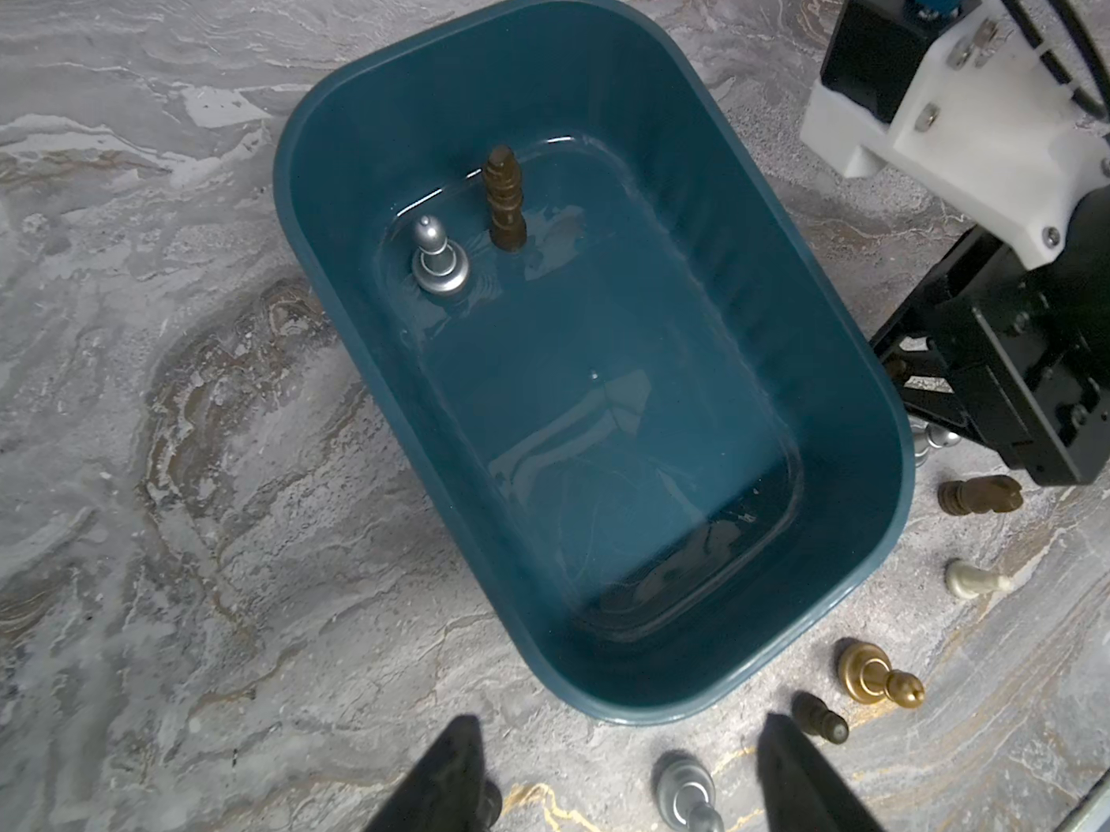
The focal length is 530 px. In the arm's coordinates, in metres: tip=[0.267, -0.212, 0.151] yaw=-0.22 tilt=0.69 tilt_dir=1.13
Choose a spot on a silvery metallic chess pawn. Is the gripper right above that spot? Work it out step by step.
Silvery metallic chess pawn: at (686, 797)
Where the gripper would land: (574, 646)
Error right in the image ≈ 0.046 m
Error up in the image ≈ -0.056 m
Image right, in the arm's axes = (cos(yaw), sin(yaw)) = (cos(-0.22), sin(-0.22)) = (0.976, -0.218)
Image up, in the arm's axes = (-sin(yaw), cos(yaw)) = (0.218, 0.976)
Move = error right × image right + error up × image up = 0.046 × (0.976, -0.218) + (-0.056) × (0.218, 0.976) = (0.033, -0.065) m
Goal = tip + move = (0.267, -0.212) + (0.033, -0.065) = (0.300, -0.277) m
Distance to move = √(0.033² + (-0.065)²) = 0.073 m
Lined up (within 0.02 m)? 0.073 ≥ 0.02, so no
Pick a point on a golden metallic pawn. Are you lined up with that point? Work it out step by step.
Golden metallic pawn: at (875, 676)
Where the gripper would land: (574, 646)
Error right in the image ≈ 0.133 m
Error up in the image ≈ -0.015 m
Image right, in the arm's axes = (cos(yaw), sin(yaw)) = (cos(-0.22), sin(-0.22)) = (0.976, -0.218)
Image up, in the arm's axes = (-sin(yaw), cos(yaw)) = (0.218, 0.976)
Move = error right × image right + error up × image up = 0.133 × (0.976, -0.218) + (-0.015) × (0.218, 0.976) = (0.127, -0.044) m
Goal = tip + move = (0.267, -0.212) + (0.127, -0.044) = (0.394, -0.256) m
Distance to move = √(0.127² + (-0.044)²) = 0.134 m
Lined up (within 0.02 m)? 0.134 ≥ 0.02, so no
